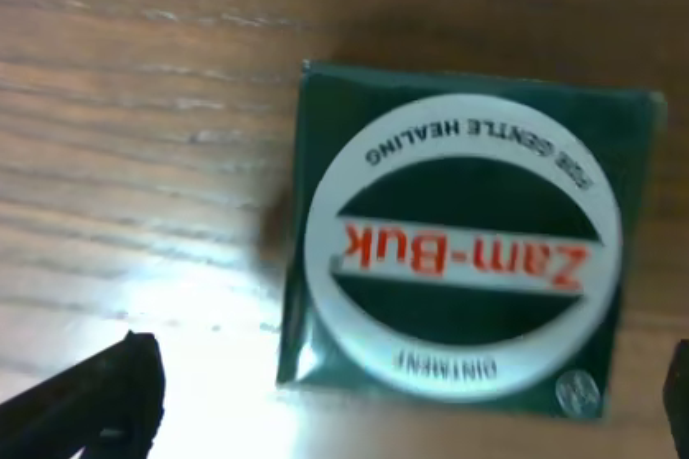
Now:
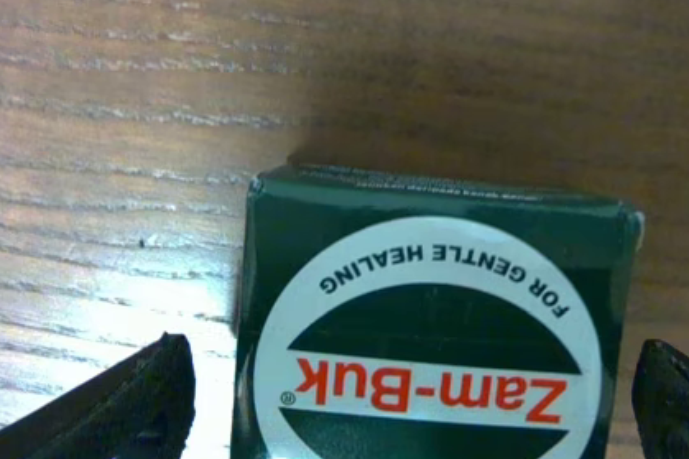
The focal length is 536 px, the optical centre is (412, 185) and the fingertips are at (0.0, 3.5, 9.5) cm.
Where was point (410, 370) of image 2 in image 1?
[446, 236]
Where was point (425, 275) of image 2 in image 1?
[461, 148]
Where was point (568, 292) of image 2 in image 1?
[591, 166]
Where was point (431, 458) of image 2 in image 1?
[462, 318]
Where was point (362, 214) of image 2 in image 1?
[403, 92]
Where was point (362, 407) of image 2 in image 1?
[402, 270]
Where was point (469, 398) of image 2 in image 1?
[498, 263]
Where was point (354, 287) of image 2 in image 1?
[396, 158]
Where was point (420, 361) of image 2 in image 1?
[455, 226]
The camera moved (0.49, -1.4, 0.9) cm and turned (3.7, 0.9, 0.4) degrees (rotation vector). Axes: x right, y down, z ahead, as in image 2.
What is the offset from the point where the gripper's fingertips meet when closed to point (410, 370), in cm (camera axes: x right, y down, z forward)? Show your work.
Same point in image 1: (446, 236)
Lens distortion: small
Without the rotation = (446, 236) rotated by (-3.7, -0.9, -0.4) degrees = (438, 271)
Disparity in y = 271 - 370 = -99 px
Pixels from centre = 271 - 185 = 86 px
Depth = (focal length * move down - pixels from centre * move ahead) / disparity = (536 * (-1.4) - 86 * 0.9) / (-99) = (-750.4 - 77.4) / (-99) = -827.8 / (-99) = 8.4 cm
Right of the camera = (x - centre x) * depth / focal length = (410 - 412) * 8.4 / 536 = 0.0 cm
Down from the camera = (y - centre y) * depth / focal length = (370 - 185) * 8.4 / 536 = 2.9 cm
From the fingertips = (right, down, depth) - fingertips = (0.0, 2.9, 8.4) - (0.0, 3.5, 9.5) = (0.0, -0.6, -1.1) cm
Between the fingers? yes
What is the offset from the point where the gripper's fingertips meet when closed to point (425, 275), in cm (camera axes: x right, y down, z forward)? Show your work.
Same point in image 1: (461, 148)
Lens distortion: small
Without the rotation = (461, 148) rotated by (-3.7, -0.9, -0.4) degrees = (452, 182)
Disparity in y = 182 - 275 = -93 px
Pixels from centre = 182 - 185 = -3 px
Depth = (focal length * move down - pixels from centre * move ahead) / disparity = (536 * (-1.4) - (-3) * 0.9) / (-93) = (-750.4 - (-2.7)) / (-93) = -747.7 / (-93) = 8.0 cm
Right of the camera = (x - centre x) * depth / focal length = (425 - 412) * 8.0 / 536 = 0.2 cm
Down from the camera = (y - centre y) * depth / focal length = (275 - 185) * 8.0 / 536 = 1.3 cm
From the fingertips = (right, down, depth) - fingertips = (0.2, 1.3, 8.0) - (0.0, 3.5, 9.5) = (0.2, -2.2, -1.5) cm
Between the fingers? no
